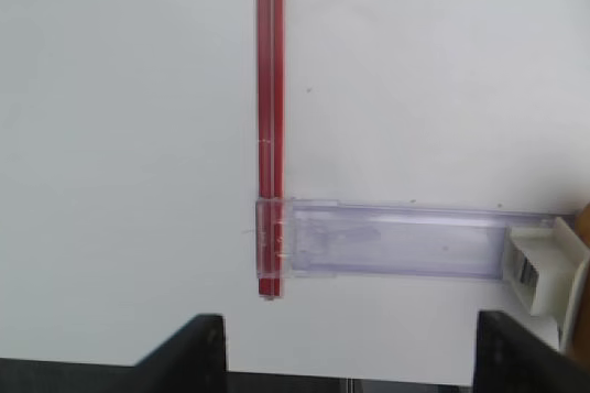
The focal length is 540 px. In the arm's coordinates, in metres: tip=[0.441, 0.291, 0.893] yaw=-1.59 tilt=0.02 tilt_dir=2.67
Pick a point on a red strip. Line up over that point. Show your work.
Red strip: pixel (269, 174)
Going straight down, the gripper lands at: (349, 178)
Error right in the picture ≈ -0.036 m
Error up in the picture ≈ 0.001 m
Picture right, in the arm's axes = (cos(yaw), sin(yaw)) = (cos(-1.59), sin(-1.59)) = (-0.019, -1.000)
Picture up, in the arm's axes = (-sin(yaw), cos(yaw)) = (1.000, -0.019)
Move = error right × picture right + error up × picture up = -0.036 × (-0.019, -1.000) + 0.001 × (1.000, -0.019) = (0.002, 0.036) m
Target = tip + move = (0.441, 0.291) + (0.002, 0.036) = (0.443, 0.327) m
Length of the move = √(0.002² + 0.036²) = 0.036 m
Lined up to begin with (within 0.02 m)? 0.036 ≥ 0.02, so no
